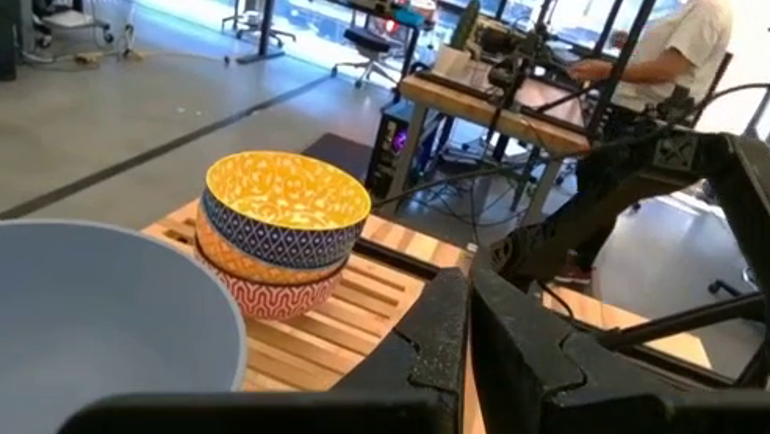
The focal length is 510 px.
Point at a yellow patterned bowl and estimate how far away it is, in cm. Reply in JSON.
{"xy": [287, 206], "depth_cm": 43.0}
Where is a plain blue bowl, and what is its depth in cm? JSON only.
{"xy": [72, 315], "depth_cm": 24.8}
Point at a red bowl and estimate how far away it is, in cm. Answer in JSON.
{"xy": [277, 301], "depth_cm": 36.9}
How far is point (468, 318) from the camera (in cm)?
8.3
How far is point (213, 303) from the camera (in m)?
0.239
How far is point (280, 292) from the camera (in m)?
0.364
